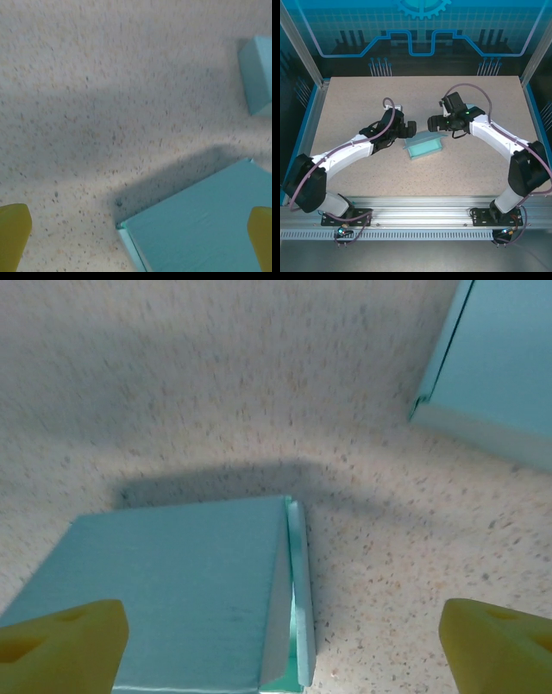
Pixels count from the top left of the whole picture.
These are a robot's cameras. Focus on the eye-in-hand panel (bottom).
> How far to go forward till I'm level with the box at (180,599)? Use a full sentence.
The approach depth from the fingertips to the box at (180,599) is about 4.6 centimeters.
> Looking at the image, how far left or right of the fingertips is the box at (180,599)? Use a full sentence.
Laterally, the box at (180,599) lies away from the gripper tips by 4.5 centimeters to the left.
